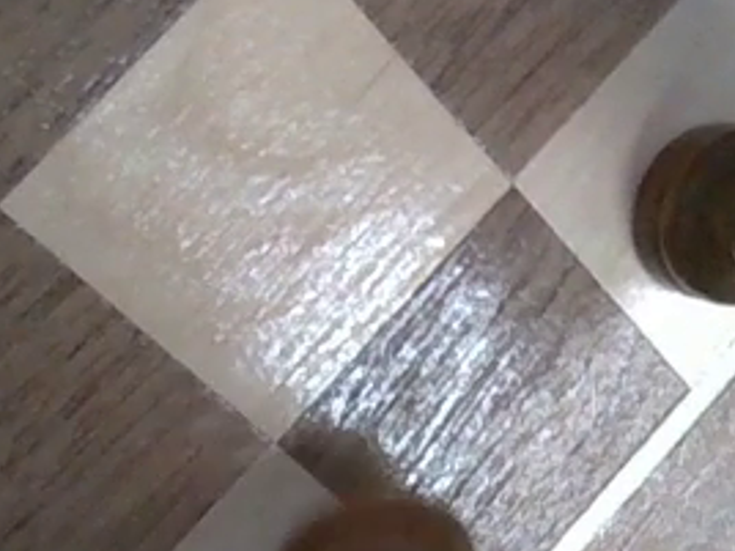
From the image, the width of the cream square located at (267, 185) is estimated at 30 mm.
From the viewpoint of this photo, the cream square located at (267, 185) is 86 mm away.
